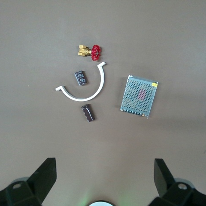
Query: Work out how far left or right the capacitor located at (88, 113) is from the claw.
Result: left by 0.088 m
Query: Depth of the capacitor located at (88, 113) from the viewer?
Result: 0.597 m
